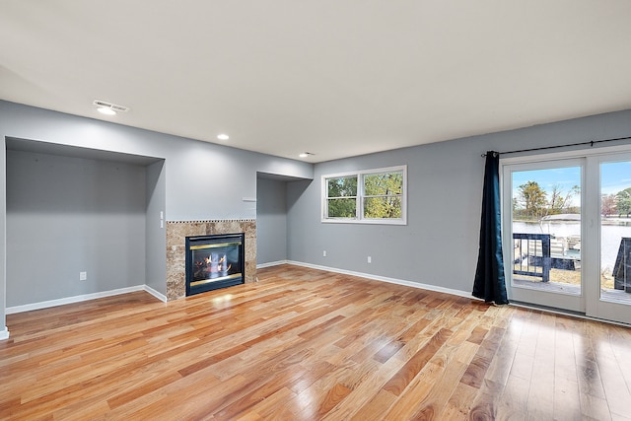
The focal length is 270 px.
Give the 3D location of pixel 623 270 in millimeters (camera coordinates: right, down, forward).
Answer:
(3647, 712, 3244)

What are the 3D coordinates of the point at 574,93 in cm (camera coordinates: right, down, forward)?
(257, -117, 272)

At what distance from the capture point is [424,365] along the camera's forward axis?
93.2 inches

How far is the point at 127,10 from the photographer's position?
5.32ft

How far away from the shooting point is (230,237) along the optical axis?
4.91 meters

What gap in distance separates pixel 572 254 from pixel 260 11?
14.8 ft

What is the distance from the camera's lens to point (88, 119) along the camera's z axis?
3.43 meters

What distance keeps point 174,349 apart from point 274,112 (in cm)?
273

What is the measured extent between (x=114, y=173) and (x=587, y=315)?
6940 mm

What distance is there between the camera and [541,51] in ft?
6.64

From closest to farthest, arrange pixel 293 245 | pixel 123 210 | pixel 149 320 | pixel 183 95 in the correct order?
pixel 183 95 → pixel 149 320 → pixel 123 210 → pixel 293 245

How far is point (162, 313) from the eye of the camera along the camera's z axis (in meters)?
3.59

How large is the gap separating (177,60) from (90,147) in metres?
2.20

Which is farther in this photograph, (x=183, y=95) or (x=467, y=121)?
(x=467, y=121)

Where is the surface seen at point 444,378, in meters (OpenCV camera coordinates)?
(1.02, 1.33, 2.18)

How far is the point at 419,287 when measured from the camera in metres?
4.76

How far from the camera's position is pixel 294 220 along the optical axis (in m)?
6.93

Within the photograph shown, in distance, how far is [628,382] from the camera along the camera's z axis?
214 centimetres

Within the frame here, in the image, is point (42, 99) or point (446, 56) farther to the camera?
point (42, 99)

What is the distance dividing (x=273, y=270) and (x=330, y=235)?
1516 mm

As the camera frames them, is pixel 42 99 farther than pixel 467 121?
No

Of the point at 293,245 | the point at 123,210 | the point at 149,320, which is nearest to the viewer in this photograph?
the point at 149,320

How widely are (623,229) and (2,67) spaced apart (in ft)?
21.2
